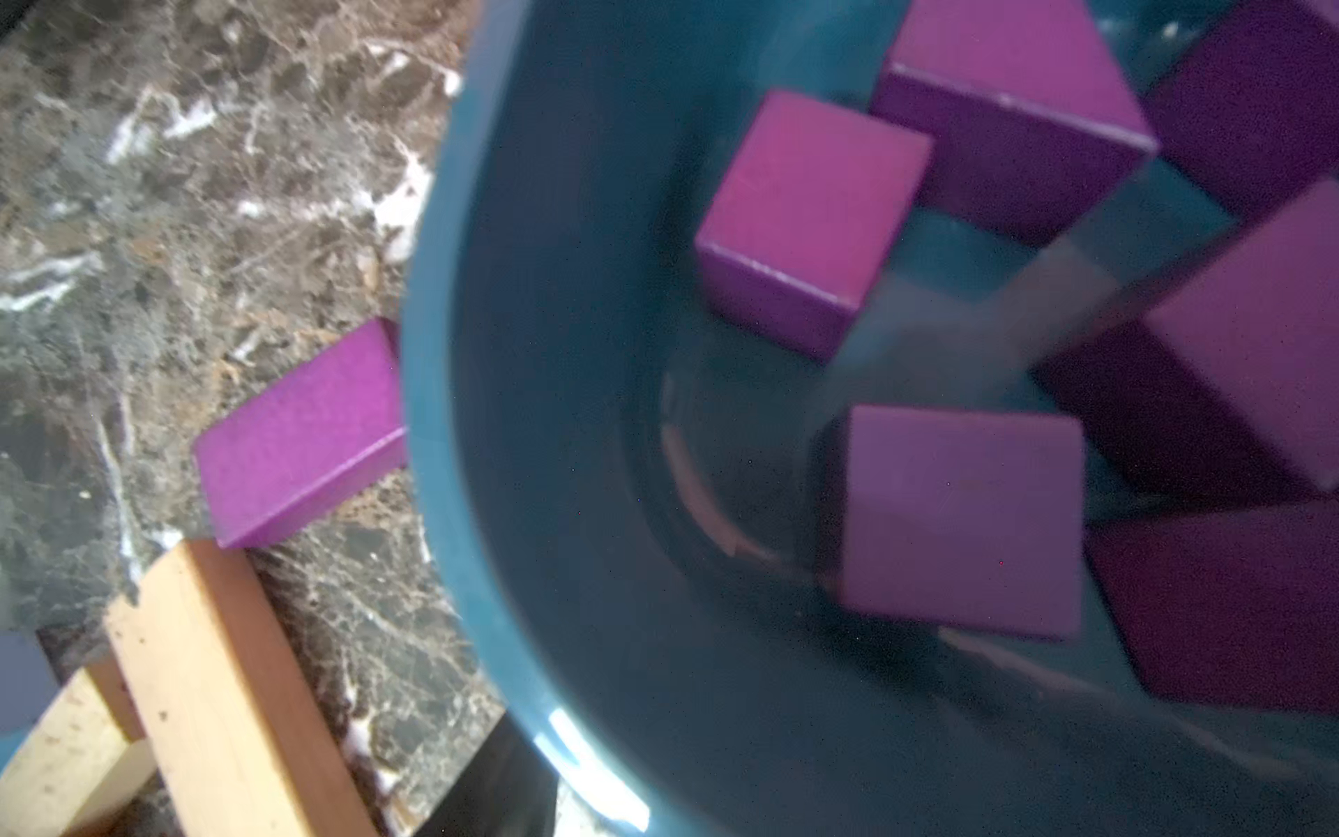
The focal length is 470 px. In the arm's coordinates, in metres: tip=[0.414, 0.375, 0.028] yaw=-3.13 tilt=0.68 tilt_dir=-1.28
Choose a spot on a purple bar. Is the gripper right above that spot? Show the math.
Purple bar: at (304, 434)
Where the gripper would land: (671, 689)
Error right in the picture ~ -0.084 m
Error up in the picture ~ 0.051 m
Picture right, in the arm's axes = (cos(yaw), sin(yaw)) = (cos(-3.13), sin(-3.13)) = (-1.000, -0.012)
Picture up, in the arm's axes = (-sin(yaw), cos(yaw)) = (0.012, -1.000)
Move = error right * picture right + error up * picture up = -0.084 * (-1.000, -0.012) + 0.051 * (0.012, -1.000) = (0.085, -0.050) m
New position = tip + move = (0.414, 0.375) + (0.085, -0.050) = (0.499, 0.325) m
Distance to move = sqrt(0.085**2 + (-0.050)**2) = 0.099 m
Lined up (within 0.02 m)? 0.099 >= 0.02, so no
